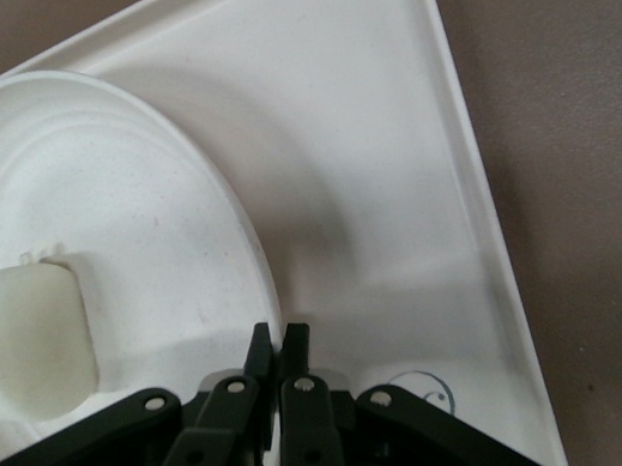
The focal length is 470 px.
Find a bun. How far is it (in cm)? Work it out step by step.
Pixel: (23, 340)
Opposite edges: (1, 270), (32, 421)
Apparent size = √((32 − 1)² + (421 − 270)²) = 154 px
True size ≈ 6.0 cm
Distance from the camera = focal length × true size / apparent size = 470 × 6.0 / 154 = 18.3 cm
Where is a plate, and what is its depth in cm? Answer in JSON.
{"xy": [142, 215], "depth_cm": 18.9}
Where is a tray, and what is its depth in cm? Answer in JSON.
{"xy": [358, 107], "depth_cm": 16.0}
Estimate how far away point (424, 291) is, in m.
0.156
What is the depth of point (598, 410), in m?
0.144
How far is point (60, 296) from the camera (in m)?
0.194
